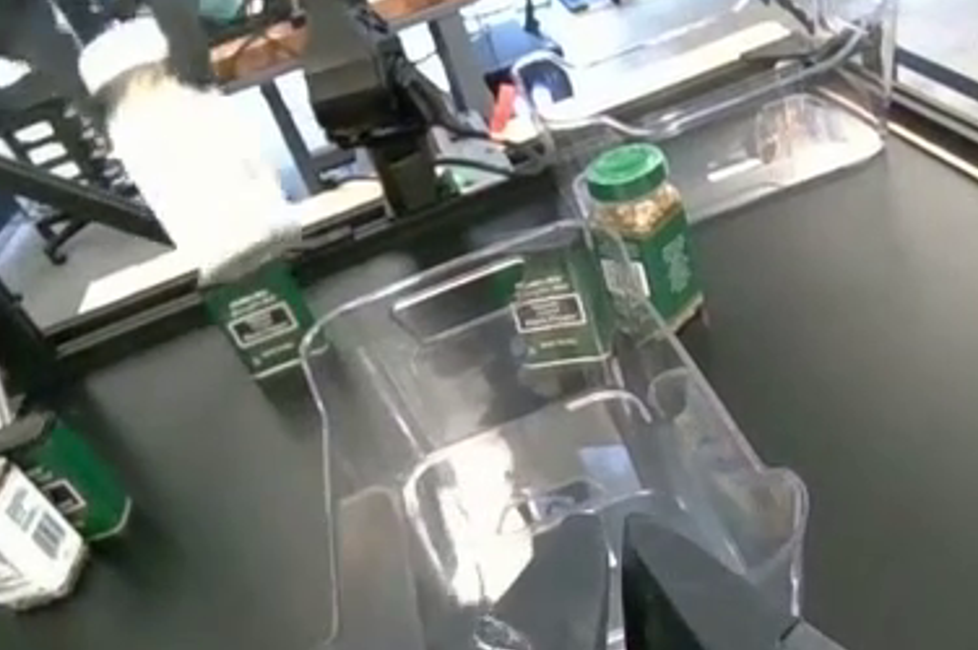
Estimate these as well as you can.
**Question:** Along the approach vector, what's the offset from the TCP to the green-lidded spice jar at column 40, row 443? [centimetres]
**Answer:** Estimated 28.2 centimetres.

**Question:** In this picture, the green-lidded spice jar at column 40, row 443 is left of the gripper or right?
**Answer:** Left, I think.

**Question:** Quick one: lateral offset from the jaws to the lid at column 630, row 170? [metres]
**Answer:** Probably 0.028 metres to the right.

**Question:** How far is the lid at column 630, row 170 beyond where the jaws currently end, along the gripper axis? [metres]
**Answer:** About 0.314 metres along the axis.

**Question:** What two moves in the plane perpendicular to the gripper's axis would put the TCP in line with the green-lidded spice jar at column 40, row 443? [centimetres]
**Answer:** It's 25.9 centimetres to the left and 10.2 centimetres down in the gripper's frame.

